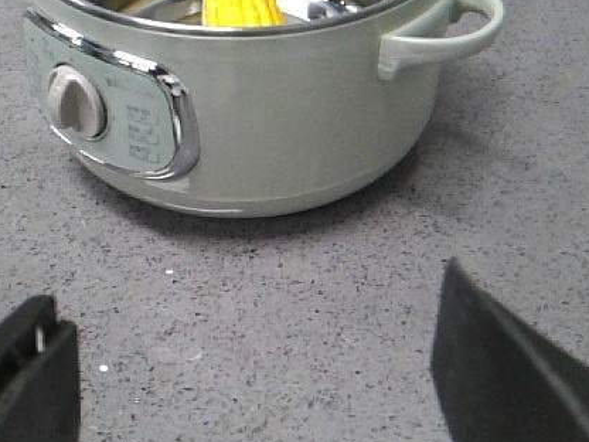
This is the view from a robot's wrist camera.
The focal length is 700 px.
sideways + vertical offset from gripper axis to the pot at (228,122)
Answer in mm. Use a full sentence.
The sideways and vertical offset from the gripper's axis to the pot at (228,122) is 9 millimetres left and 34 millimetres down.

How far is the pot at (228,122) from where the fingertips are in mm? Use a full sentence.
Measured from the fingertips, the pot at (228,122) is 222 millimetres away.

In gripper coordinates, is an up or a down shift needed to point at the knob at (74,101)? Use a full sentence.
In the gripper's own frame, the vertical direction toward the knob at (74,101) is down.

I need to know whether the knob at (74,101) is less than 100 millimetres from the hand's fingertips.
no

